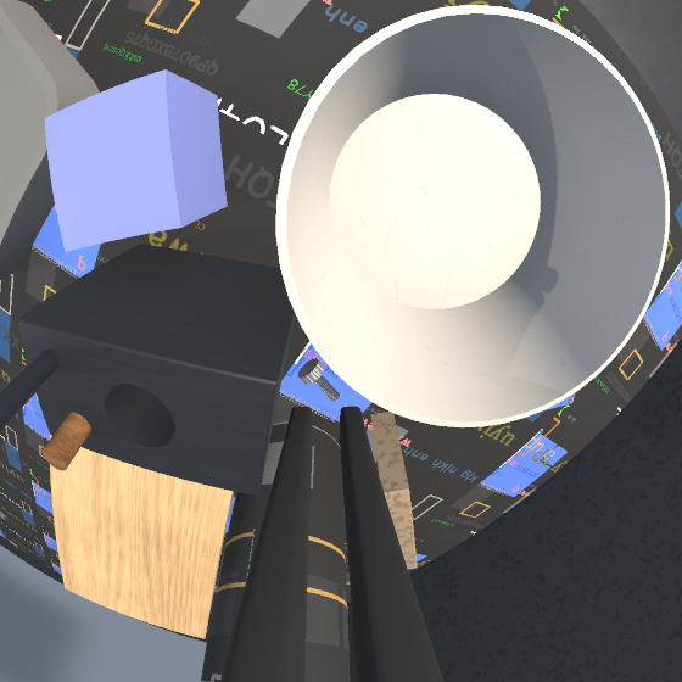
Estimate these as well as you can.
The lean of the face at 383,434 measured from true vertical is 0 deg.
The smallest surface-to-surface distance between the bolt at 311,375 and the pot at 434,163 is 1.4 inches.
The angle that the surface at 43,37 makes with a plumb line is 0 deg.
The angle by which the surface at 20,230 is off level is 90 deg.
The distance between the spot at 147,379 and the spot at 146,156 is 2.3 inches.
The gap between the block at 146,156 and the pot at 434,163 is 1.2 inches.
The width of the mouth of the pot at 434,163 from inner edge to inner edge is 4.2 inches.
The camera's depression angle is 61 deg.
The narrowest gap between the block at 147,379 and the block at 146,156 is 0.4 inches.
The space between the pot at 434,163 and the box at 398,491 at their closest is 1.9 inches.
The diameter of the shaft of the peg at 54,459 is 0.3 inches.
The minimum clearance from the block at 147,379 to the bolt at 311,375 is 0.3 inches.
